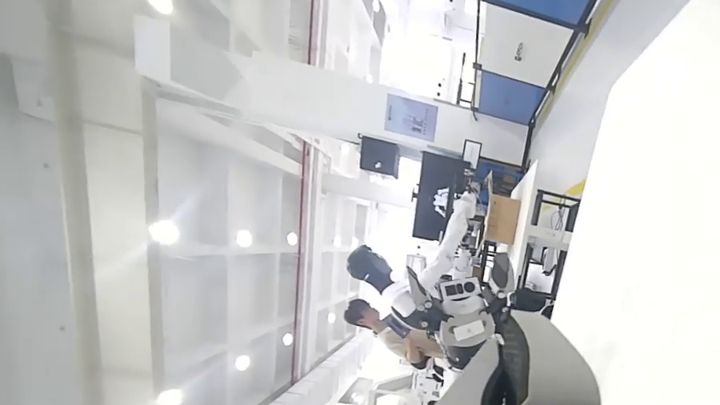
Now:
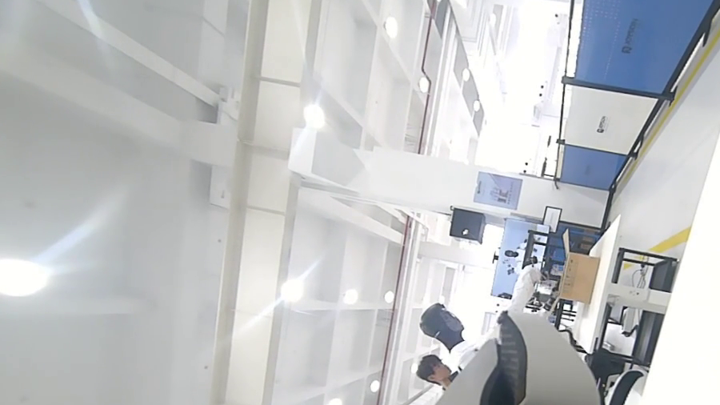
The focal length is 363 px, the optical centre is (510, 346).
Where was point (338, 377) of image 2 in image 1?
[240, 331]
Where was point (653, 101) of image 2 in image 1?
[569, 31]
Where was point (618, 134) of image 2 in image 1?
[535, 63]
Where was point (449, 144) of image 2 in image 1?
[345, 52]
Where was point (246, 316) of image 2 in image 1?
[112, 263]
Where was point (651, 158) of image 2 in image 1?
[568, 94]
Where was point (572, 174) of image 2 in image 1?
[490, 105]
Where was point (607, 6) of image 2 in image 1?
out of view
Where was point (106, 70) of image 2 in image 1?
out of view
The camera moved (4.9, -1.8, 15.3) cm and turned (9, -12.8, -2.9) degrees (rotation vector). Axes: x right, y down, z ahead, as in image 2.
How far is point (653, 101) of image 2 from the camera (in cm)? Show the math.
Same point in image 1: (569, 31)
Lens distortion: small
Without the rotation = (569, 31) rotated by (-9, 12.8, 2.9) degrees = (659, 109)
Parallax in y = 109 - 101 = 8 px, too small to triangulate
Depth ≈ 343.9 cm
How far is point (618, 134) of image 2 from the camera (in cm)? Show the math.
Same point in image 1: (535, 63)
Lens distortion: small
Without the rotation = (535, 63) rotated by (-9, 12.8, 2.9) degrees = (625, 139)
Parallax in x = 625 - 618 = 7 px, too small to triangulate
Depth ≈ 403.2 cm
